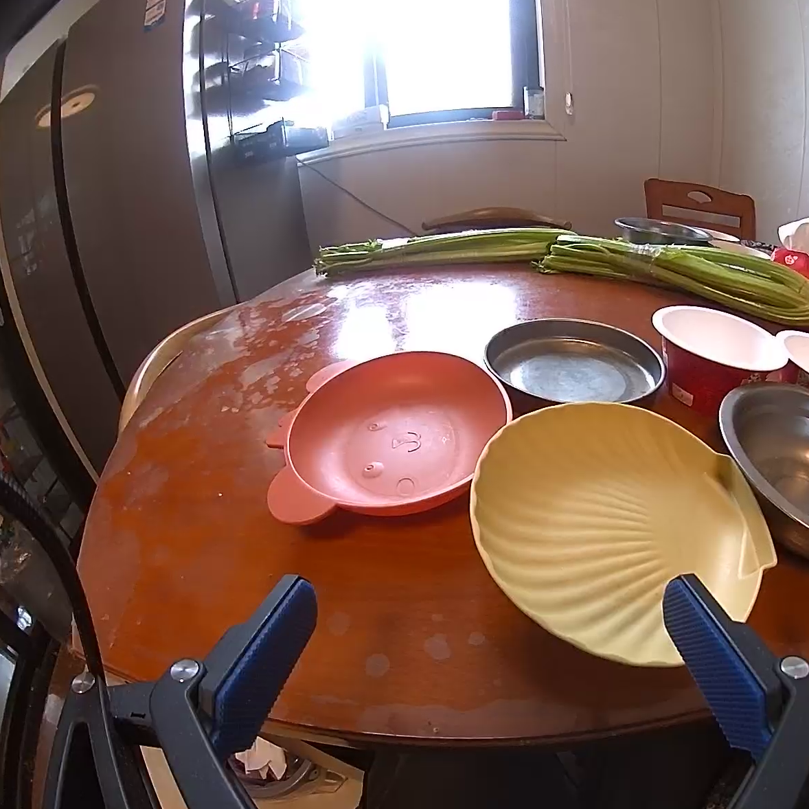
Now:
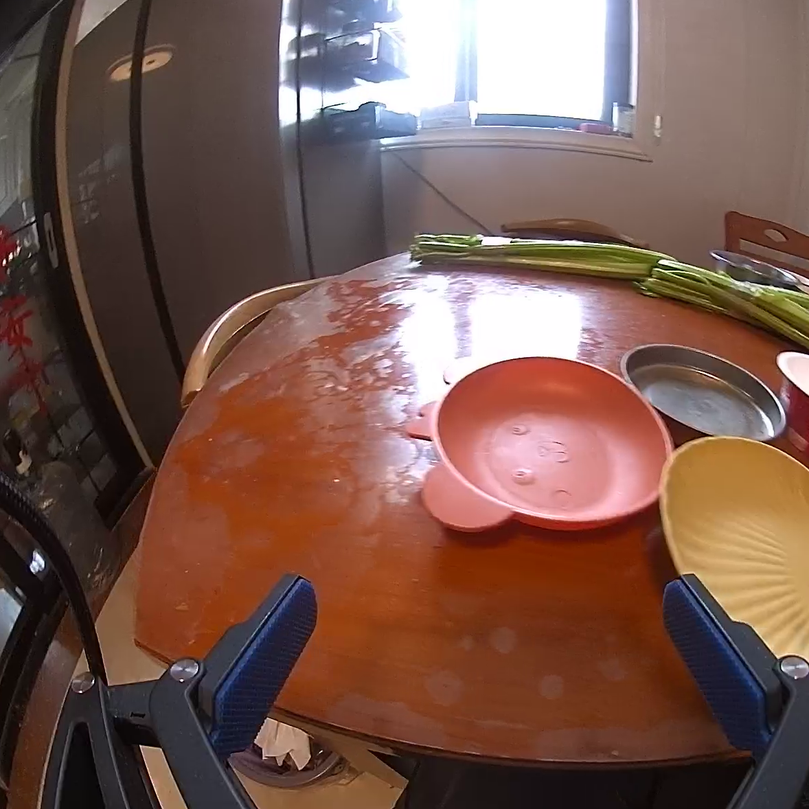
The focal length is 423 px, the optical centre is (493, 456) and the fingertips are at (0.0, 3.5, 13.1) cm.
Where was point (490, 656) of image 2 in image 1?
[326, 639]
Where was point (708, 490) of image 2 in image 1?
[548, 459]
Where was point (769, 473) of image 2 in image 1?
[629, 434]
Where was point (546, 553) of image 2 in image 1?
[385, 540]
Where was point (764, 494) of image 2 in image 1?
[623, 457]
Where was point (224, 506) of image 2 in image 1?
[137, 530]
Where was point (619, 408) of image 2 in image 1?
[471, 390]
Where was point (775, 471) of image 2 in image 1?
[637, 431]
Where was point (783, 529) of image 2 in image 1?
[649, 492]
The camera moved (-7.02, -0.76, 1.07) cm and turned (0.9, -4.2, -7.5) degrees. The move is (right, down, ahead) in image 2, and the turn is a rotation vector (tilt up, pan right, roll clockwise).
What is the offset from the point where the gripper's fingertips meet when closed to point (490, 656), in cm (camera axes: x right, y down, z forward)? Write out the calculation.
In image 1: (326, 639)
Lens distortion: too large to triangulate
Depth by eye ≈ 15.7 cm
Right of the camera ≈ -0.1 cm
Down from the camera ≈ 8.1 cm
From the fingertips = (right, down, depth) − fingertips = (-0.1, 8.1, 15.7) − (0.0, 3.5, 13.1) = (-0.1, 4.6, 2.6) cm
Between the fingers? no
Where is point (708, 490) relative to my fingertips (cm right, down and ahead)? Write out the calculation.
In image 1: (548, 459)
Lens distortion: too large to triangulate
Depth by eye ≈ 20.6 cm
Right of the camera ≈ 11.6 cm
Down from the camera ≈ 1.8 cm
From the fingertips = (right, down, depth) − fingertips = (11.6, 1.8, 20.6) − (0.0, 3.5, 13.1) = (11.6, -1.7, 7.5) cm
Between the fingers? no
